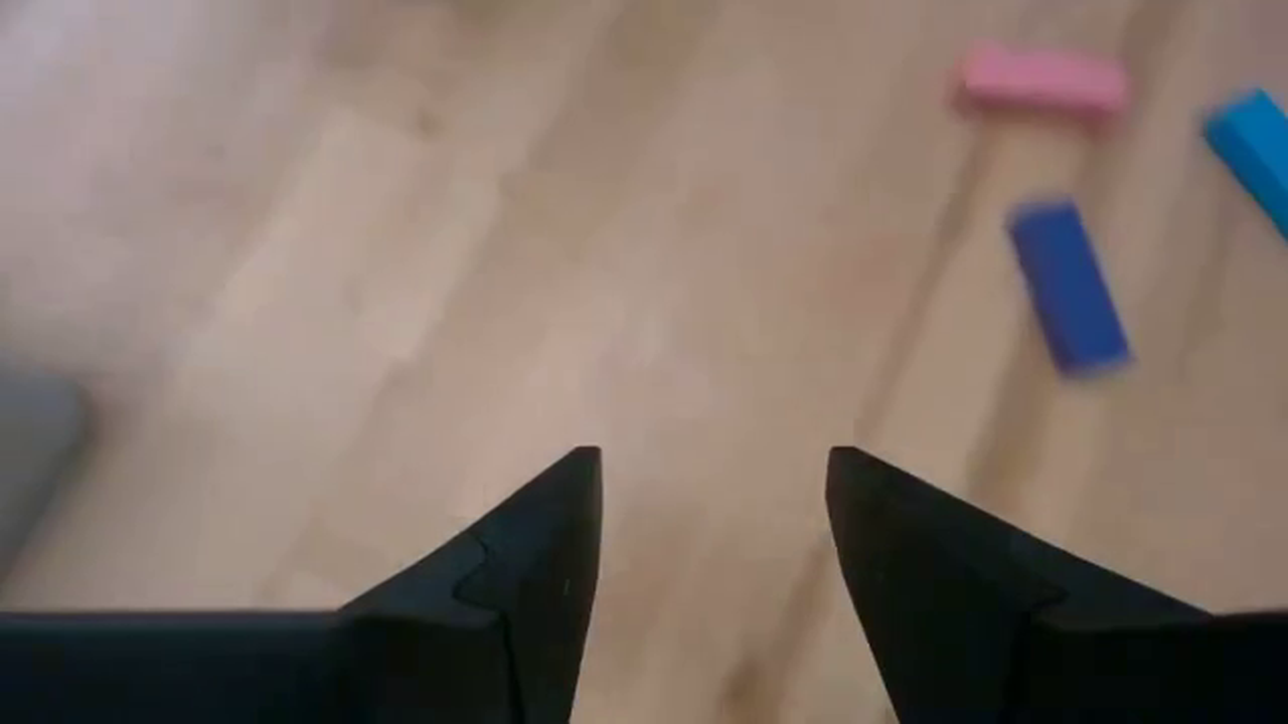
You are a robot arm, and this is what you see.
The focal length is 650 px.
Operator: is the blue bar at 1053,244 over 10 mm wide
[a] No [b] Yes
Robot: b
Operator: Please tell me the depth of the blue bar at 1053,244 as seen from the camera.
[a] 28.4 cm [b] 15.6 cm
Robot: a
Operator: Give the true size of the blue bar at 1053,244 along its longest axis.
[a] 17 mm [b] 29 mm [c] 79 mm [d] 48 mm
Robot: c
